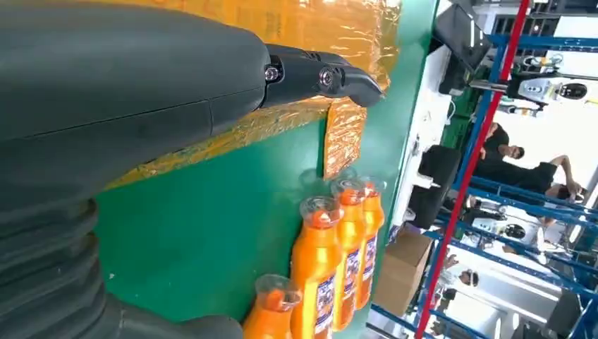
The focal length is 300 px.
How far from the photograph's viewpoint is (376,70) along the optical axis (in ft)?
1.753

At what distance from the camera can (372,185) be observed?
572 mm

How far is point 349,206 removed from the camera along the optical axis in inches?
19.68

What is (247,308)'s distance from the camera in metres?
0.408

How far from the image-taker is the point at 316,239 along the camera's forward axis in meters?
0.425

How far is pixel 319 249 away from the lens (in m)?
0.425

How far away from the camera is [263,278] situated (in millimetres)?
407

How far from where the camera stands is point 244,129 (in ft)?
1.013
